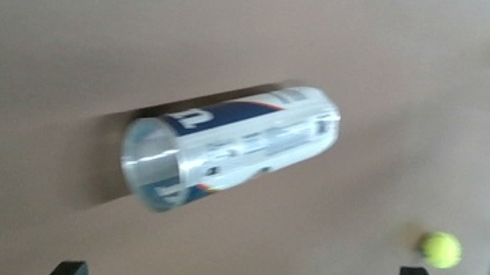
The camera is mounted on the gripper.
Prompt: Would a person facing the camera need to reach to their right to get the ball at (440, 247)?
Response: no

Prompt: If each half of the frame held a separate inventory, which half's inventory, left or right, would contain the ball?
Response: right

